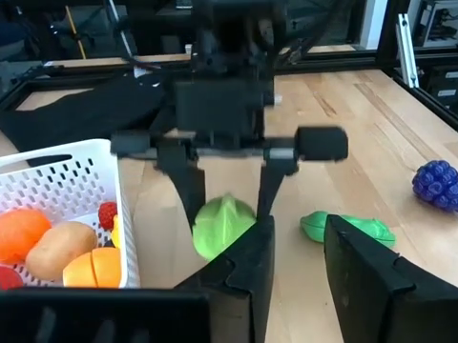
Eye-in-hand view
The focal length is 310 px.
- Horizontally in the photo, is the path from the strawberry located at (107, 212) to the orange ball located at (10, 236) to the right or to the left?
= left
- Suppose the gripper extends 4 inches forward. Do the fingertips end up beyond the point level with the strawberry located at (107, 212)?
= No
